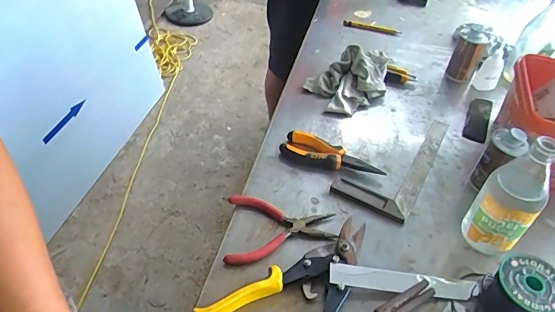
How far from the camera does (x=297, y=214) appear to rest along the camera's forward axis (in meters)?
0.56

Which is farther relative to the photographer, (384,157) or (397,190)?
(384,157)

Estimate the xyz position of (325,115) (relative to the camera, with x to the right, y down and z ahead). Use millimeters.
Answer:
(84, -71, 721)

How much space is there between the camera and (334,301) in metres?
0.47

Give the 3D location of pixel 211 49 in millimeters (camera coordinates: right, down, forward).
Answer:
(-342, -558, 2182)

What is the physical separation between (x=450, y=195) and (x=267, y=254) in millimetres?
287

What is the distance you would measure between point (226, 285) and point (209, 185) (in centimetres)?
110.4

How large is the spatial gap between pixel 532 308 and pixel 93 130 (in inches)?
74.10

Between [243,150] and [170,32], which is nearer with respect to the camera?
[243,150]

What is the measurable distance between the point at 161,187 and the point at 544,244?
1.28 metres

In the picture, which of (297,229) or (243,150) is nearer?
(297,229)

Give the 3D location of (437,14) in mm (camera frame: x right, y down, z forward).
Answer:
(419, -371, 1087)

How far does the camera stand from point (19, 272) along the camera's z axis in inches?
11.86

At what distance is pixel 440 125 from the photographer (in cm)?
71.7

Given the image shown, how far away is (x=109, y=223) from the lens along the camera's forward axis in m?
1.46

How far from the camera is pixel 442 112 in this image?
74.8 cm

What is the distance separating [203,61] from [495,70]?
157.3 centimetres

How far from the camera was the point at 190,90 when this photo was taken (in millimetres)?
2001

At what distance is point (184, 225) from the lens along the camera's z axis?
144.7 cm

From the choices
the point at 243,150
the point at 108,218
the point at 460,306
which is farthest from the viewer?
the point at 243,150

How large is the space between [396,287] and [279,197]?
0.20 metres

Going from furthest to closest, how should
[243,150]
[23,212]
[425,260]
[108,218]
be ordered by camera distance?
[243,150], [108,218], [425,260], [23,212]

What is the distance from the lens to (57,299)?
0.31 m
